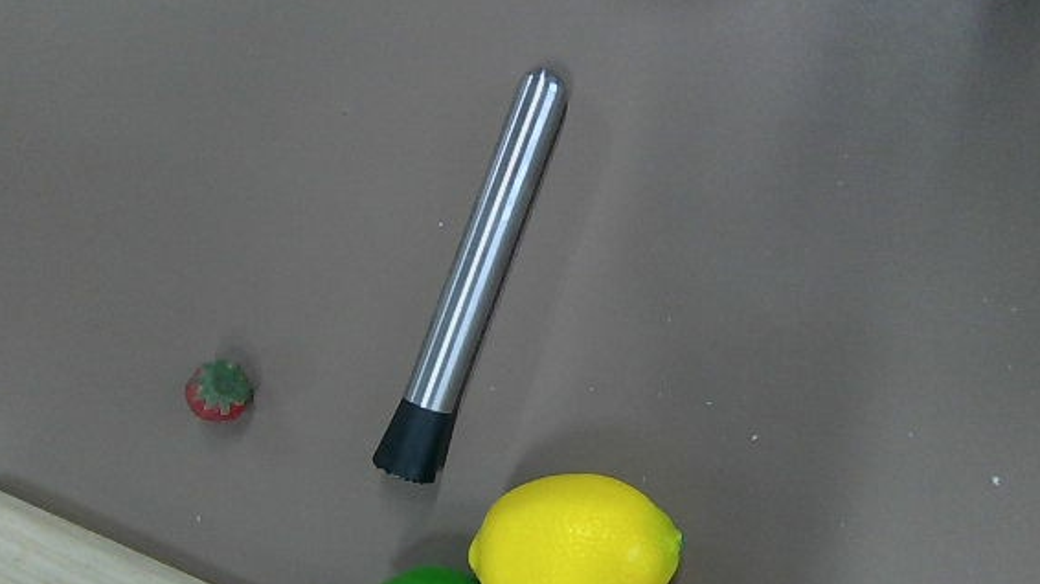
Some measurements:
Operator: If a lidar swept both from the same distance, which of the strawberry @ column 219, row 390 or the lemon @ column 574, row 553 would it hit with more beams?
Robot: The lemon
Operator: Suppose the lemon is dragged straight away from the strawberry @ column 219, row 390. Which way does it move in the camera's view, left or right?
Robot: Right
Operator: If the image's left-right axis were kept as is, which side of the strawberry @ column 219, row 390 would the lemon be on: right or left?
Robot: Right
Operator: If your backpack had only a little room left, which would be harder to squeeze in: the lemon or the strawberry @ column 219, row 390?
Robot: The lemon
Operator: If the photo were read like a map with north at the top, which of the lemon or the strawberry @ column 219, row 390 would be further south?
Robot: The lemon
